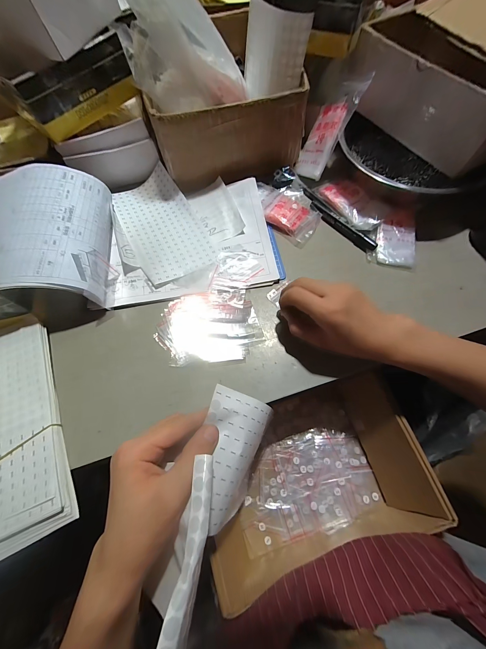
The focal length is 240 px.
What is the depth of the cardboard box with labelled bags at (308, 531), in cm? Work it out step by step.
Edges: (211, 569), (436, 475)
True span ≈ 35.9 cm
Span in the image = √((436 − 211)² + (569 − 475)²) = 244 px
Depth = focal length × true span ÷ span in the image = 240 × 35.9 ÷ 244 = 35.3 cm
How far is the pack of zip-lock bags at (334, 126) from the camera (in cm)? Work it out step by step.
Edges: (355, 78), (302, 177)
True span ≈ 19.5 cm
Span in the image = √((355 − 302)² + (177 − 78)²) = 112 px
Depth = focal length × true span ÷ span in the image = 240 × 19.5 ÷ 112 = 41.8 cm
